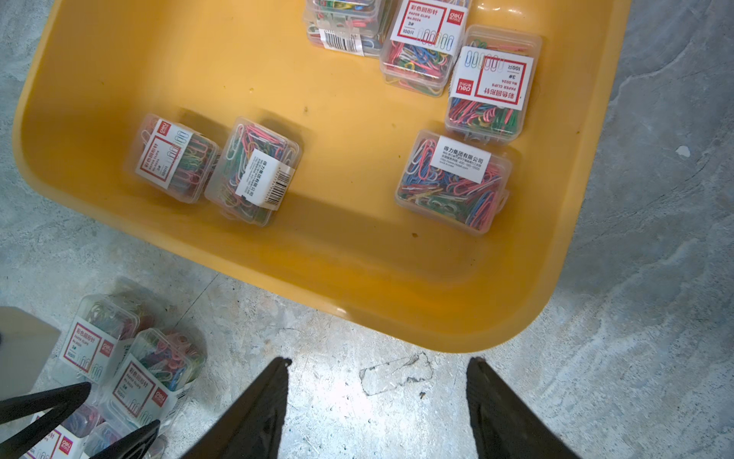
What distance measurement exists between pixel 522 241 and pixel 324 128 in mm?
168

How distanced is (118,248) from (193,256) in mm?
162

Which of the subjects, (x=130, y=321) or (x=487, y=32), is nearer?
(x=487, y=32)

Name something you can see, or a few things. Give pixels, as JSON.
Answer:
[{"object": "storage box", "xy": [357, 279]}]

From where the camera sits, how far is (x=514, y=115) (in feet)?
0.573

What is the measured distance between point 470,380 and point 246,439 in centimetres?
7.3

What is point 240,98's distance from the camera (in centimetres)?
23.0

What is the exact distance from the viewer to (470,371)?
96 mm

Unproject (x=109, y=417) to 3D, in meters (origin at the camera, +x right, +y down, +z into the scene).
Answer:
(-0.212, 0.143, 0.208)

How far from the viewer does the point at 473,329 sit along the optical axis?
0.129 meters

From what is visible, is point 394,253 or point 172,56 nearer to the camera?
point 394,253

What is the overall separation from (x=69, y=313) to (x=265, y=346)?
0.200m

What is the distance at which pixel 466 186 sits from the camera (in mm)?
176

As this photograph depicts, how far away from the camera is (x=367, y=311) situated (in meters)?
0.132

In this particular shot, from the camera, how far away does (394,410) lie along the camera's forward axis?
0.196 metres

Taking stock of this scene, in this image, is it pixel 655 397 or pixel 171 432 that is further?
pixel 171 432

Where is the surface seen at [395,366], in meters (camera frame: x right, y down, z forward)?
(0.018, 0.100, 0.198)

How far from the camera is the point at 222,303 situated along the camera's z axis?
22.2 centimetres
